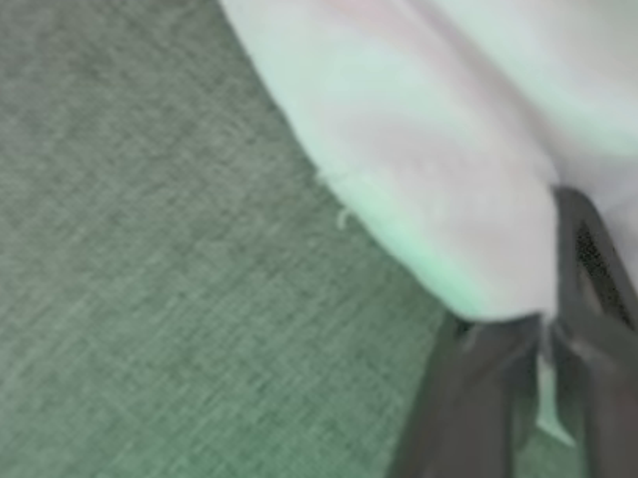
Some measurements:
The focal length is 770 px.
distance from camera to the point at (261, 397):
9 cm
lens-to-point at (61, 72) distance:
9 cm
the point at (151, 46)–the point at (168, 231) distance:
2 cm
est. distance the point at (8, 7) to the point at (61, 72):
1 cm
